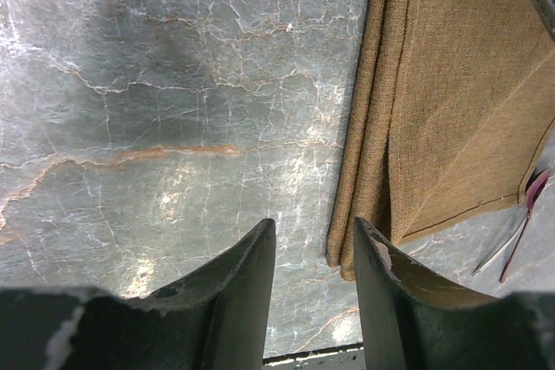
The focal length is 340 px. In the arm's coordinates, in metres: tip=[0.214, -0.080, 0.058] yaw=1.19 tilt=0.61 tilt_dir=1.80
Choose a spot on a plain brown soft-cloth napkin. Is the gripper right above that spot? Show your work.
Plain brown soft-cloth napkin: at (465, 79)
Spot straight below the gripper: (266, 173)
Offset right in the image ≈ 0.139 m
Offset up in the image ≈ 0.036 m
Image right, in the arm's axes = (cos(yaw), sin(yaw)) = (cos(1.19), sin(1.19)) = (0.372, 0.928)
Image up, in the arm's axes = (-sin(yaw), cos(yaw)) = (-0.928, 0.372)
Move = offset right × image right + offset up × image up = 0.139 × (0.372, 0.928) + 0.036 × (-0.928, 0.372) = (0.018, 0.142) m
New position = tip + move = (0.214, -0.080) + (0.018, 0.142) = (0.232, 0.062) m
Distance to move = √(0.018² + 0.142²) = 0.143 m
Lined up (within 0.02 m)? 0.143 ≥ 0.02, so no
